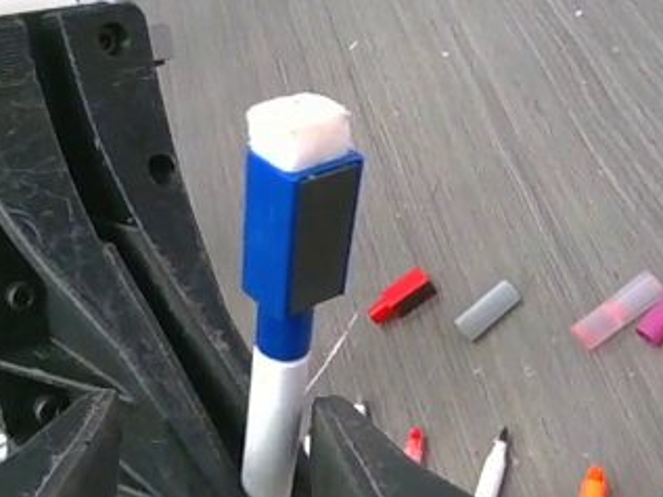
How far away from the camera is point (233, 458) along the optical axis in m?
0.156

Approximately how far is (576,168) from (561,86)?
0.177 ft

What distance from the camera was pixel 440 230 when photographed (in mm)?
430

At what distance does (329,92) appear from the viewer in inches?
20.72

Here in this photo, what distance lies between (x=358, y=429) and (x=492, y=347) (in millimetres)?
271

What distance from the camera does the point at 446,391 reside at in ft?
1.244

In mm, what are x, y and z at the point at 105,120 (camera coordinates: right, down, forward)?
(-50, -29, 180)

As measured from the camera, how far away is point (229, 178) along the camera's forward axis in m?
0.529

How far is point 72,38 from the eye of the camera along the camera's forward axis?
0.179 meters

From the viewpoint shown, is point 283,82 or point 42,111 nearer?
point 42,111

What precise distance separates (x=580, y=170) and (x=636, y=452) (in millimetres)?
142

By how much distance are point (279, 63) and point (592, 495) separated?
0.358 meters

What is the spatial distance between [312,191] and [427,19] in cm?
43.5

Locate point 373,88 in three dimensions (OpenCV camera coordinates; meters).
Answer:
(0.024, -0.096, 0.510)

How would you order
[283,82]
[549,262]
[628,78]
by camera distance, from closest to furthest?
[549,262] < [628,78] < [283,82]

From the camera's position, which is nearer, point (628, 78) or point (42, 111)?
point (42, 111)

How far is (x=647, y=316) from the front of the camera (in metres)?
0.350

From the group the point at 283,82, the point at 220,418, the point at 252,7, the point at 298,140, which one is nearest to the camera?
the point at 298,140

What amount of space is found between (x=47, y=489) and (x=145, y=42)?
0.126 meters

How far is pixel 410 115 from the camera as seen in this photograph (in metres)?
0.483

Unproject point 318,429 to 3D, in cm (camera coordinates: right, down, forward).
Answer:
(-0.2, 2.8, 12.5)

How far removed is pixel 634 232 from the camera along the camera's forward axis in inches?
15.00

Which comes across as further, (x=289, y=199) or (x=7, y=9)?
(x=7, y=9)
